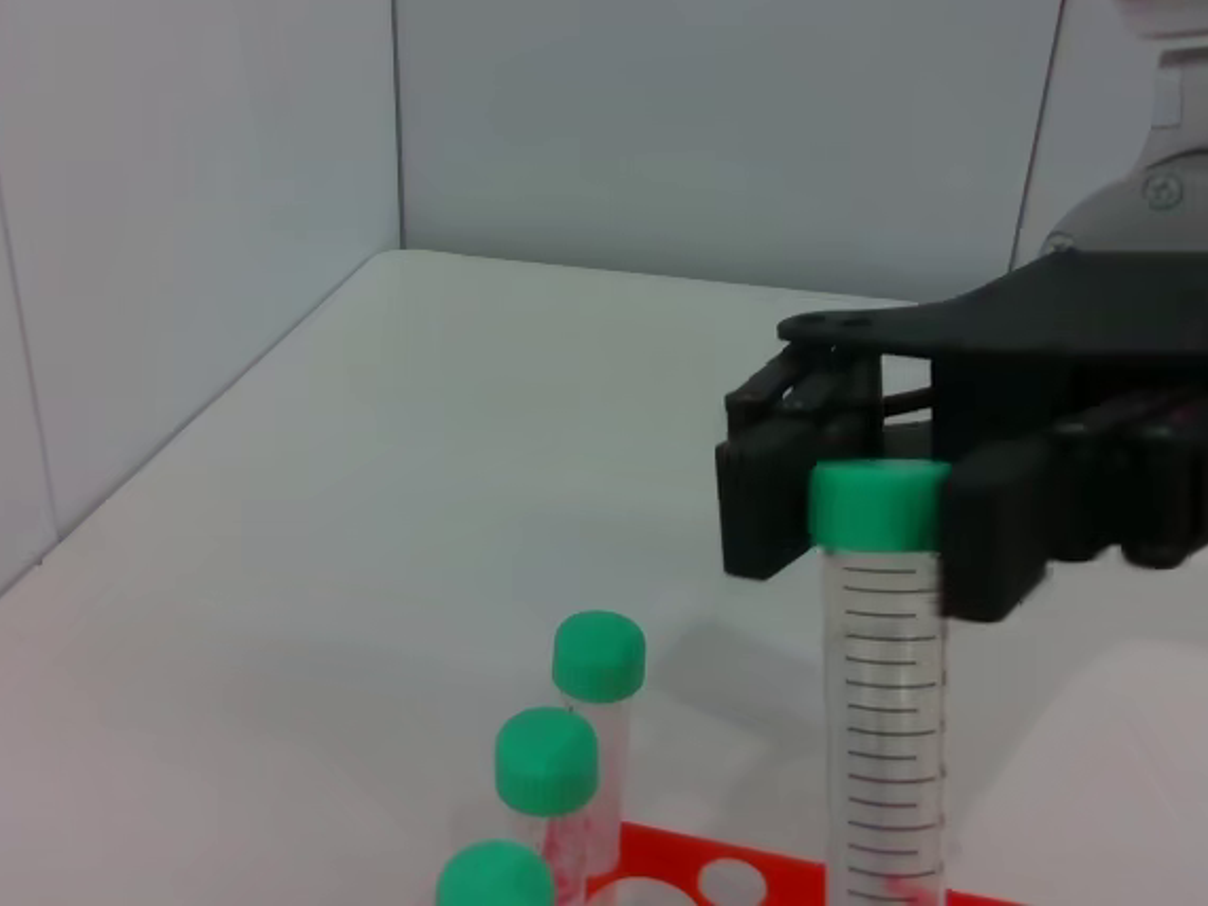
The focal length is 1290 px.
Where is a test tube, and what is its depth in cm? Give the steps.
Position in the image: (544, 746)
Opposite edges: (506, 806), (587, 806)
Apparent size = 587 - 506 = 81 px
Physical size: about 1.6 cm
Distance = focal length * physical size / apparent size = 1290 * 1.6 / 81 = 25.5 cm
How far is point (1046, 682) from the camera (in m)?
0.464
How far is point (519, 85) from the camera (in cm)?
78.5
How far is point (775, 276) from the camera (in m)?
0.804
